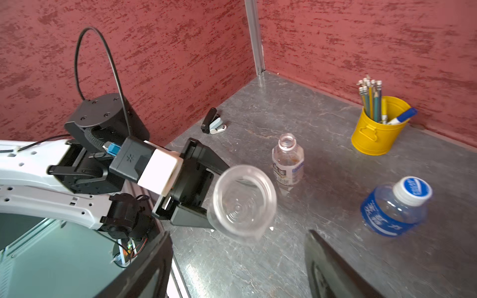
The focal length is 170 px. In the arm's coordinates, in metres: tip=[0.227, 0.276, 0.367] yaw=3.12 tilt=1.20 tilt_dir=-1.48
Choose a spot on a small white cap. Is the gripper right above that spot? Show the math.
Small white cap: at (411, 190)
Spot straight below the gripper: (281, 287)
Gap right in the image ≈ 0.191 m
Gap up in the image ≈ 0.078 m
Image right, in the arm's axes = (cos(yaw), sin(yaw)) = (cos(3.12), sin(3.12)) = (-1.000, 0.022)
Image up, in the arm's axes = (-sin(yaw), cos(yaw)) = (-0.022, -1.000)
Move = gap right * image right + gap up * image up = 0.191 * (-1.000, 0.022) + 0.078 * (-0.022, -1.000) = (-0.193, -0.074) m
New position = tip + move = (0.227, 0.276) + (-0.193, -0.074) = (0.034, 0.202) m
Length of the move = sqrt((-0.193)^2 + (-0.074)^2) = 0.207 m
Lined up (within 0.02 m)? 0.207 >= 0.02, so no
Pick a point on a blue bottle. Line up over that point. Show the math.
Blue bottle: at (395, 206)
Spot straight below the gripper: (281, 287)
Gap right in the image ≈ 0.183 m
Gap up in the image ≈ 0.074 m
Image right, in the arm's axes = (cos(yaw), sin(yaw)) = (cos(3.12), sin(3.12)) = (-1.000, 0.022)
Image up, in the arm's axes = (-sin(yaw), cos(yaw)) = (-0.022, -1.000)
Move = gap right * image right + gap up * image up = 0.183 * (-1.000, 0.022) + 0.074 * (-0.022, -1.000) = (-0.185, -0.070) m
New position = tip + move = (0.227, 0.276) + (-0.185, -0.070) = (0.042, 0.206) m
Length of the move = sqrt((-0.185)^2 + (-0.070)^2) = 0.198 m
Lined up before moving (within 0.02 m)? 0.198 >= 0.02, so no
